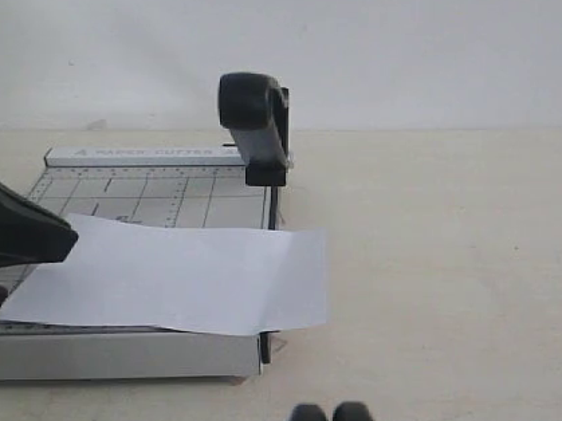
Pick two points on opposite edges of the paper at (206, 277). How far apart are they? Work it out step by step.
Real span ≈ 17.7 cm
Endpoints: (37, 268), (325, 284)
Span in pixels = √((325 - 37)² + (284 - 268)²) = 288 px
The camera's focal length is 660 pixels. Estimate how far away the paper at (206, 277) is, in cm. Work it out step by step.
Depth = focal length × real span / span in pixels = 660 × 17.7 / 288 = 40.6 cm
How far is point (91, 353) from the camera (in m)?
0.363
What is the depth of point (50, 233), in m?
0.374
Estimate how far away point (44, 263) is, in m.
0.413
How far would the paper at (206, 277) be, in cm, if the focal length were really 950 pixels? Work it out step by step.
Depth = focal length × real span / span in pixels = 950 × 17.7 / 288 = 58.4 cm
